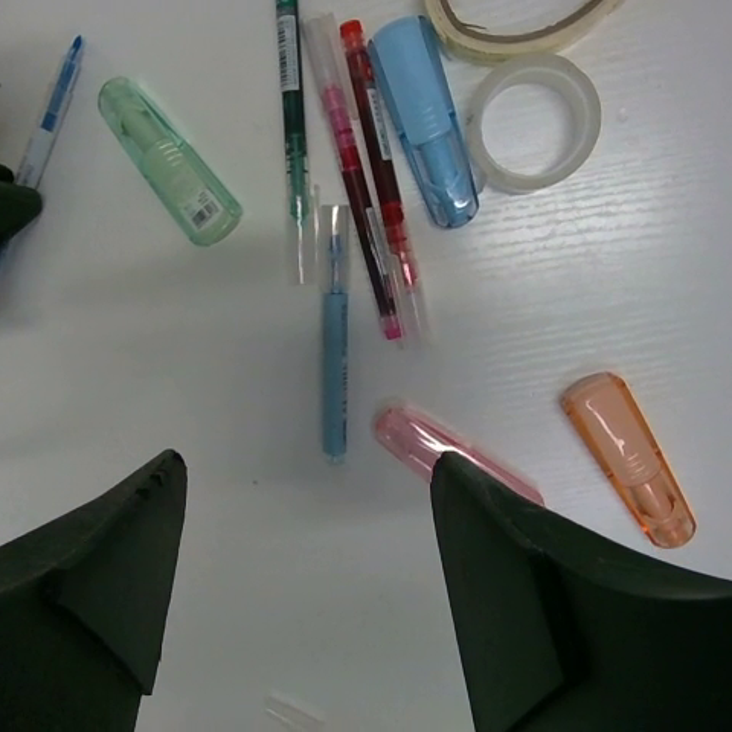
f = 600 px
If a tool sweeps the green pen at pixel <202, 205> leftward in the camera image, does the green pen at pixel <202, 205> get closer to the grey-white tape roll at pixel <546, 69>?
No.
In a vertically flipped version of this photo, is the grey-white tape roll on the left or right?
Right.
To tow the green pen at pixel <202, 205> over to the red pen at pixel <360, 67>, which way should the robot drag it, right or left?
Right.
